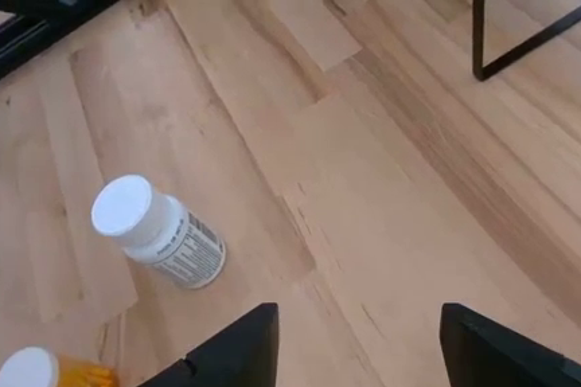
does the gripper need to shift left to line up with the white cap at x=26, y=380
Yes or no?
Yes.
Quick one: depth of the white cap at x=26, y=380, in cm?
27.2 centimetres.
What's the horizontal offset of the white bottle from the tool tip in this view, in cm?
12.1 centimetres left.
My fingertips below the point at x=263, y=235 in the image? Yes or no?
Yes.
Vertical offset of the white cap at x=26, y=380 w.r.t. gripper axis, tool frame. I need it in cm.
12.0 centimetres down.
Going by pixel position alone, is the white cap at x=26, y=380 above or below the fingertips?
Below.
